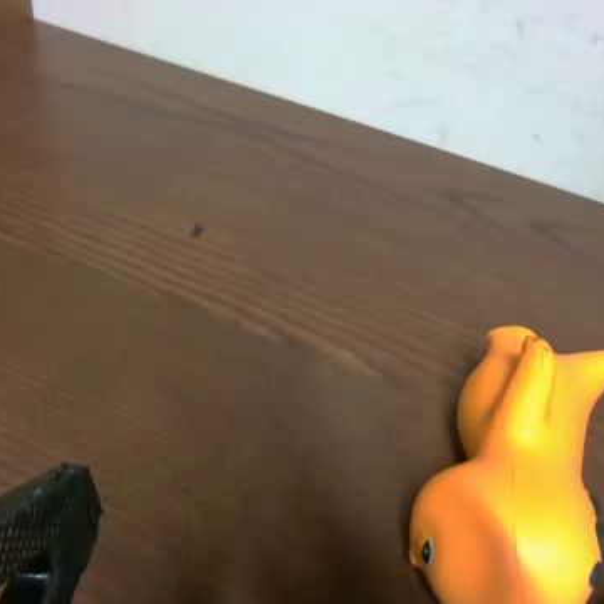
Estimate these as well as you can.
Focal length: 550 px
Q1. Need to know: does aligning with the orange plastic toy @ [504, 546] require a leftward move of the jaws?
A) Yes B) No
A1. B)

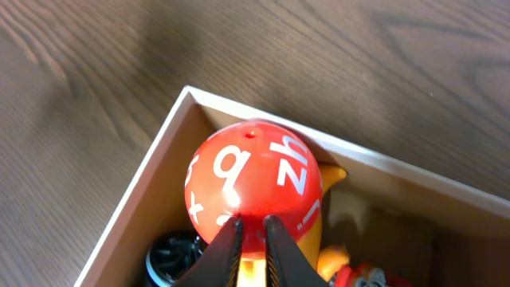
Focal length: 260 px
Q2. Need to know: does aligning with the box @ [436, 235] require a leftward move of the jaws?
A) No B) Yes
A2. A)

